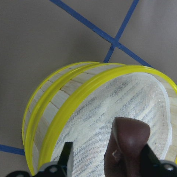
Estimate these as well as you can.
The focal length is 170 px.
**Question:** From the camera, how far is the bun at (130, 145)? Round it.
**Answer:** approx. 14 centimetres

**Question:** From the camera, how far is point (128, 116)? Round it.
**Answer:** approx. 25 centimetres

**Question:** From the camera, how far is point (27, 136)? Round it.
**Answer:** approx. 22 centimetres

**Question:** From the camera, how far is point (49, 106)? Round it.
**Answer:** approx. 20 centimetres

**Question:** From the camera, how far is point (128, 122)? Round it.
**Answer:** approx. 15 centimetres

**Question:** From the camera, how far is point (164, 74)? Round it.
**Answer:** approx. 22 centimetres

